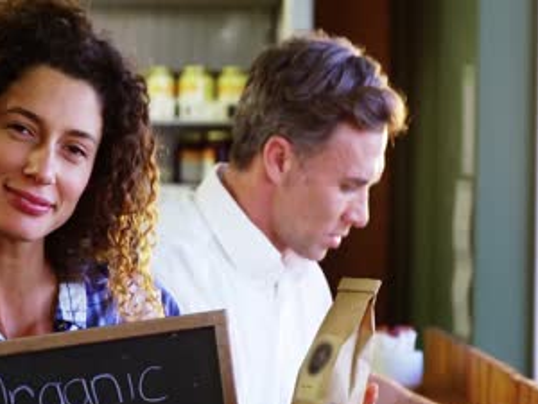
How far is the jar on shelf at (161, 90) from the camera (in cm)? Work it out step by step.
Edge pixels: (159, 65), (162, 121)
Physical span ≈ 18.2 cm
Apparent span = √((162 − 159)² + (121 − 65)²) = 56 px
Focal length ≈ 1230 px
Depth = focal length × physical span ÷ apparent span = 1230 × 18.2 ÷ 56 = 399.8 cm
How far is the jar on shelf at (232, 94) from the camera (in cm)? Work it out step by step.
Edge pixels: (239, 67), (221, 113)
Physical span ≈ 16.3 cm
Apparent span = √((239 − 221)² + (113 − 67)²) = 49 px
Depth = focal length × physical span ÷ apparent span = 1230 × 16.3 ÷ 49 = 409.2 cm
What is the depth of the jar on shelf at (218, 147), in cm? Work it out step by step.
Edge pixels: (219, 128), (219, 162)
Physical span ≈ 11.0 cm
Apparent span = 162 − 128 = 34 px
Depth = focal length × physical span ÷ apparent span = 1230 × 11.0 ÷ 34 = 397.9 cm
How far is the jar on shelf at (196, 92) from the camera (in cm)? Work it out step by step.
Edge pixels: (196, 64), (196, 120)
Physical span ≈ 18.2 cm
Apparent span = 120 − 64 = 56 px
Depth = focal length × physical span ÷ apparent span = 1230 × 18.2 ÷ 56 = 399.8 cm
